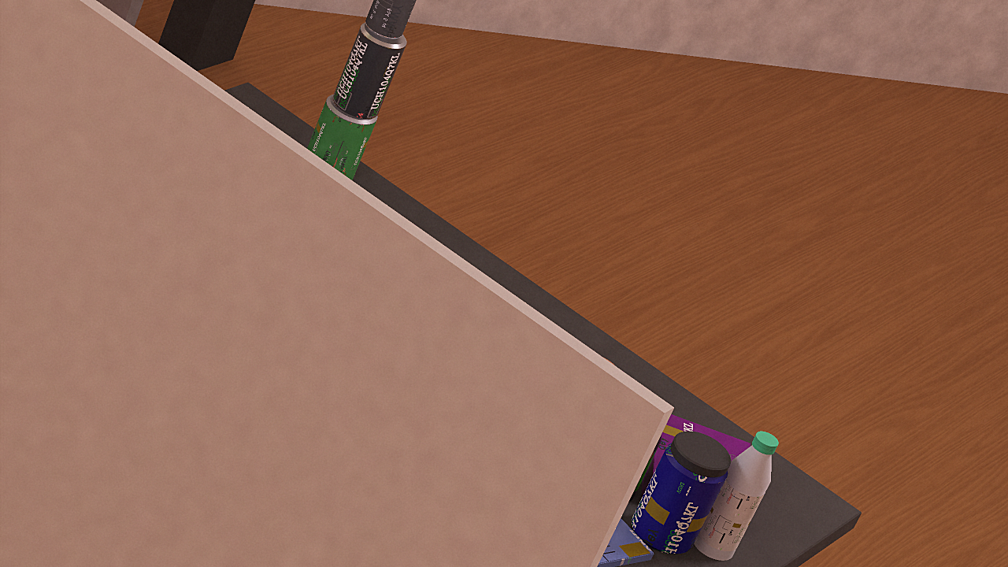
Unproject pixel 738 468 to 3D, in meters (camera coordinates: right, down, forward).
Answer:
(0.287, 0.226, 4.005)

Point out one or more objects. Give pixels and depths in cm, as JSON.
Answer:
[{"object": "can", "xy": [368, 74], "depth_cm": 439.4}, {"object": "bottle", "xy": [738, 499], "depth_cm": 401.2}]

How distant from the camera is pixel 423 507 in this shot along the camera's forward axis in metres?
3.47

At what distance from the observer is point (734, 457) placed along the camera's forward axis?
419.6 cm

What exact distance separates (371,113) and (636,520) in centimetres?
74.4

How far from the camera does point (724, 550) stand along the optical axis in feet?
13.29

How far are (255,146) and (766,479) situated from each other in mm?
884

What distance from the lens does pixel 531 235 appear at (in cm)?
610.9

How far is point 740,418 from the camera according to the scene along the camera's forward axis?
582.9 centimetres

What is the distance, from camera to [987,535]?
5809 millimetres

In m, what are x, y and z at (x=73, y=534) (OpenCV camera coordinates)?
(-0.494, 0.288, 3.753)

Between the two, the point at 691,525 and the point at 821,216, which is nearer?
the point at 691,525

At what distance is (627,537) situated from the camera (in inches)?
157.66

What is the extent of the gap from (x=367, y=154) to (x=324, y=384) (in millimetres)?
2657

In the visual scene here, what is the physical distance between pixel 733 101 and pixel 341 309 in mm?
3549

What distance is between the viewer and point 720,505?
4028mm

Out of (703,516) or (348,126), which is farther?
(348,126)

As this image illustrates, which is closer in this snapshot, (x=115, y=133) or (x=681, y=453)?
(x=115, y=133)
